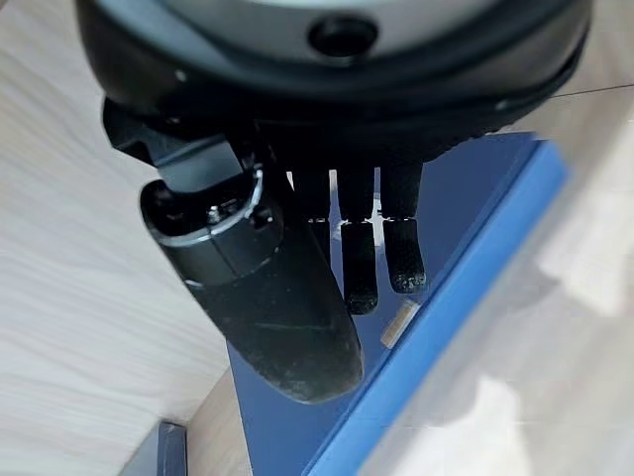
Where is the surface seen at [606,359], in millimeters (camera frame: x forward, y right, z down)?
(144, 143, 54)

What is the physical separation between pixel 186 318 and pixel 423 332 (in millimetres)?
291

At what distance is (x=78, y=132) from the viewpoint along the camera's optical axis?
0.286 metres

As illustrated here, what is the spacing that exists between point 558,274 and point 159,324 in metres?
0.382

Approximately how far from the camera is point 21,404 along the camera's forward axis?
12.70 inches

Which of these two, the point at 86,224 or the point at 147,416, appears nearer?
the point at 86,224

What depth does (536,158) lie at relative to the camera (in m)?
0.174

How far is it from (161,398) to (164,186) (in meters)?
0.422

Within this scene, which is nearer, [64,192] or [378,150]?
[378,150]

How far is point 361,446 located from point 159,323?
26.8 centimetres

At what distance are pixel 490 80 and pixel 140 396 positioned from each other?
459 millimetres

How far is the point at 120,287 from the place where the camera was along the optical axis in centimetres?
32.7

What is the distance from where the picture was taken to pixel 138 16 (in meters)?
0.036

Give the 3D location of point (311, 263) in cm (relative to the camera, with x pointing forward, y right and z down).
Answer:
(6.8, -0.1, 0.3)

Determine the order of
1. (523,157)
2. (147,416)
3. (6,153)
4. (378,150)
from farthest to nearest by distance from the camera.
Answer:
(147,416) > (6,153) > (523,157) > (378,150)

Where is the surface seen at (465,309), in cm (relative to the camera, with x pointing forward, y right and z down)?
(19.8, 10.0, 4.1)

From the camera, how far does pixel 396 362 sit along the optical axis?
0.601ft

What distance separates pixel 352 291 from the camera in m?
0.129

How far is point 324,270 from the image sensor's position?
0.074m

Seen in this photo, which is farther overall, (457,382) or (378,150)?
(457,382)

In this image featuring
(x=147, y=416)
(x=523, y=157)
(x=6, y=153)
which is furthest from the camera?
(x=147, y=416)

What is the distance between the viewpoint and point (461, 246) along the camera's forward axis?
181mm

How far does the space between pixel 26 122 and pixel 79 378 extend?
27.1cm
